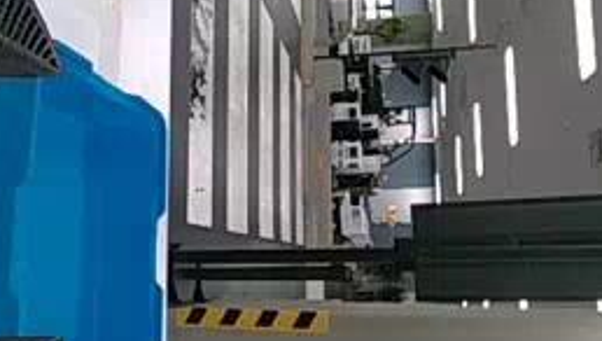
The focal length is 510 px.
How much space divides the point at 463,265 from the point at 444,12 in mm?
7330

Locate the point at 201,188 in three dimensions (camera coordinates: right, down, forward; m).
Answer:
(-0.618, 0.109, 3.084)

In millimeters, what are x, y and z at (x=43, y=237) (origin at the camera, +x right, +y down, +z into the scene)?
(-255, 65, 471)

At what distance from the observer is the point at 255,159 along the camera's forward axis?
14.403ft

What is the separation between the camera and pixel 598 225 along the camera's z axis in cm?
169.4

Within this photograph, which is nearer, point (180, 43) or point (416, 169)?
point (180, 43)

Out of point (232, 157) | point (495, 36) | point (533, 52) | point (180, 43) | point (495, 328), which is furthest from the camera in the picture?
point (495, 36)

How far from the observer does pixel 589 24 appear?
14.579 feet

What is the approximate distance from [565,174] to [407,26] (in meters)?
4.360

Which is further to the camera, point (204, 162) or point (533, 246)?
point (204, 162)

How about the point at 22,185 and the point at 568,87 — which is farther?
the point at 568,87

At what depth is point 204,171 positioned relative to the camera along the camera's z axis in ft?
10.262

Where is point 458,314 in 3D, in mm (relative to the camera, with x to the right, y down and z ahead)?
(730, 677, 2433)

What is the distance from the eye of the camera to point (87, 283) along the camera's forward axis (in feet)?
1.743

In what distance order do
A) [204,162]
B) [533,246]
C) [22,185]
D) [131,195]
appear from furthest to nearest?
[204,162]
[533,246]
[131,195]
[22,185]

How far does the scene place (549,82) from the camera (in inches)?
215.23

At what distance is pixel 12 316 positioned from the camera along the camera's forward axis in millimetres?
344

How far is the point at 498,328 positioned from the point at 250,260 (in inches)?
48.29

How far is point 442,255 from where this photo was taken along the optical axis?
5.553 feet

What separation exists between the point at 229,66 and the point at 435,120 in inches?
215.15

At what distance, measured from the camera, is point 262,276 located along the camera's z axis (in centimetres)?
257.3

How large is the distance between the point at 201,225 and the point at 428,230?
1657 millimetres

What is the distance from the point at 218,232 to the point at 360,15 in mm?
6250
